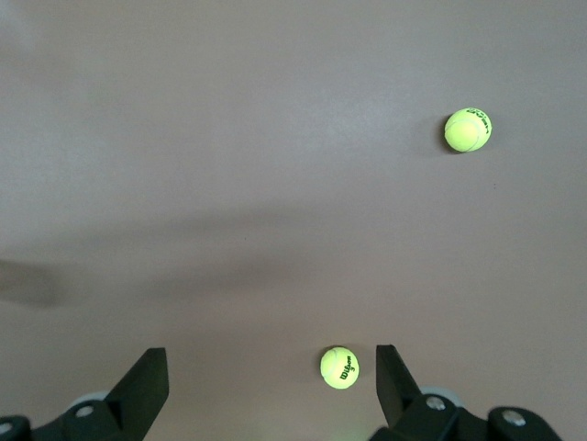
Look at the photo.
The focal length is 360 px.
From where the picture was taken, the spot at pixel column 204, row 35 is about fifty-seven centimetres away.
The vector from the spot at pixel column 225, row 89 to the spot at pixel column 204, row 35 has a length of nine centimetres.
The spot at pixel column 225, row 89 has a depth from the camera of fifty-eight centimetres.
Taking depth into account, the spot at pixel column 16, row 225 and the spot at pixel column 353, row 128 are sixty-two centimetres apart.
Relative to the camera, the spot at pixel column 353, row 128 sits at a depth of fifty-nine centimetres.
Measured in 3D, the distance from the spot at pixel column 348, row 119 to the spot at pixel column 355, row 42 is twelve centimetres.
In this image, the depth of the spot at pixel column 369, row 26 is roughly fifty-six centimetres.
